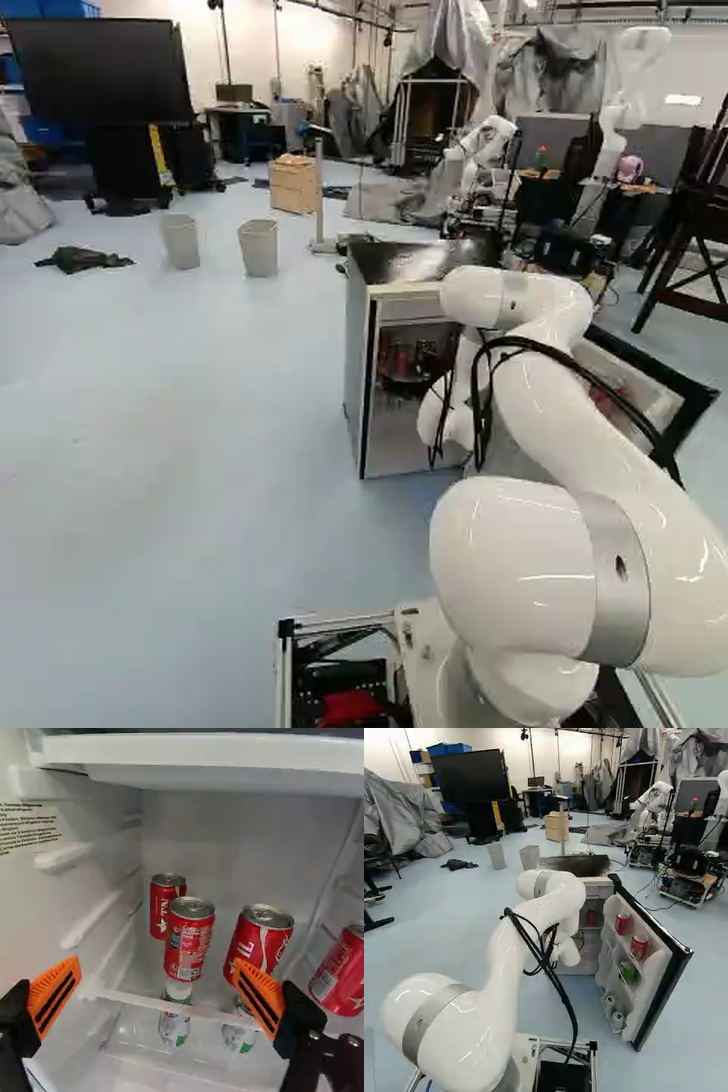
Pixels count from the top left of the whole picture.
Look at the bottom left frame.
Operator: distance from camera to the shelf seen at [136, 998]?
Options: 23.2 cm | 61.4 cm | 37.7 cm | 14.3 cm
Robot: 23.2 cm
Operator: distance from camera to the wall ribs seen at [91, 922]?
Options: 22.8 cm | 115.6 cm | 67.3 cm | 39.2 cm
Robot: 22.8 cm
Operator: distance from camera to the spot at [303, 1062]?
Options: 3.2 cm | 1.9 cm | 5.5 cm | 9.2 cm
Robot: 9.2 cm
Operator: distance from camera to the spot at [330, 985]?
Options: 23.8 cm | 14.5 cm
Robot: 23.8 cm
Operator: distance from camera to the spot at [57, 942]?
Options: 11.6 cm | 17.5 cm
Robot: 17.5 cm
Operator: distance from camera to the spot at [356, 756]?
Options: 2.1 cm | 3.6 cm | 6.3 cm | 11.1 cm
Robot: 11.1 cm
